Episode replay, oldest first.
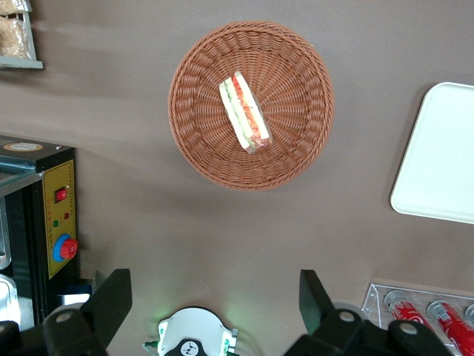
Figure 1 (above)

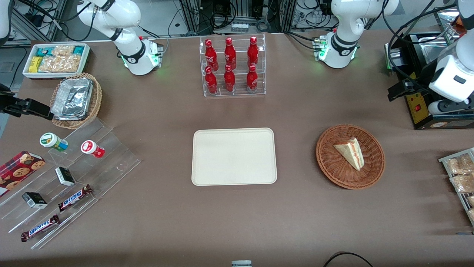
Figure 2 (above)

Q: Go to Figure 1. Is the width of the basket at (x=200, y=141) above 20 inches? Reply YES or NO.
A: NO
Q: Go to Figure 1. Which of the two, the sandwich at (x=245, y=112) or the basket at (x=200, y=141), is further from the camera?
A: the basket
